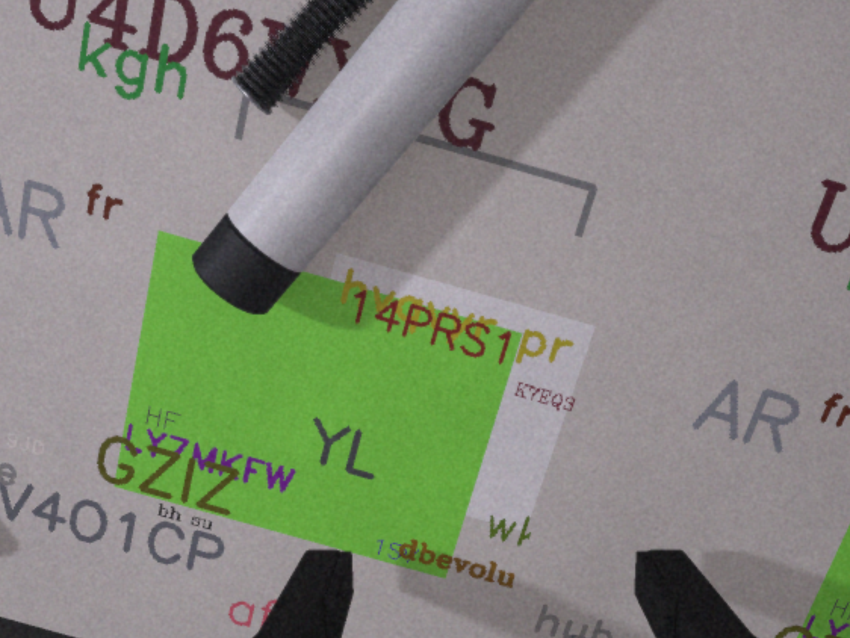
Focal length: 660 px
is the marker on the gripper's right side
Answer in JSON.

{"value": false}

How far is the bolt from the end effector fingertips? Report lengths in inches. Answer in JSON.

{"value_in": 4.5}

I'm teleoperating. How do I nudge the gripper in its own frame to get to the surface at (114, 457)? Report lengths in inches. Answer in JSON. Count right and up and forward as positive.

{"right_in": -3.6, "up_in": 0.8, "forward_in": 0.6}

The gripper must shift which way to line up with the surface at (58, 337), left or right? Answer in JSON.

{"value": "left"}

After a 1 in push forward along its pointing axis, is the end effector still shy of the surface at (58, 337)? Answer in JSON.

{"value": false}

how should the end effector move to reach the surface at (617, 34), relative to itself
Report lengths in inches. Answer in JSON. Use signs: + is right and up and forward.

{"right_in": 0.9, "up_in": 4.4, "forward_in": 0.4}

